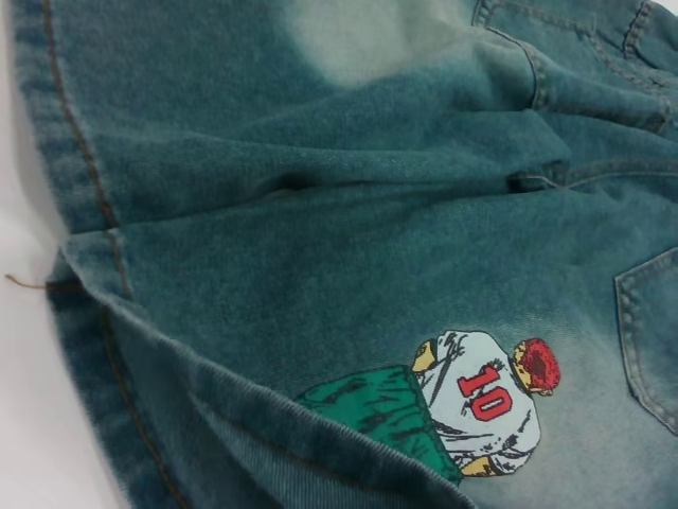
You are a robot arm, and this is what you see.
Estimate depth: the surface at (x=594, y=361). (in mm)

299mm

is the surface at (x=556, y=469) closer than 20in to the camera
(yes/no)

Yes

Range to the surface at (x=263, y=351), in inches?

8.6in

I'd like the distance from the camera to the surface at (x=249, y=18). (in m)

0.295m

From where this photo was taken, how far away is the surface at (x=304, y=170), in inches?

9.5in

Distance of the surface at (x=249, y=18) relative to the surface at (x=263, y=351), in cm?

16.0cm

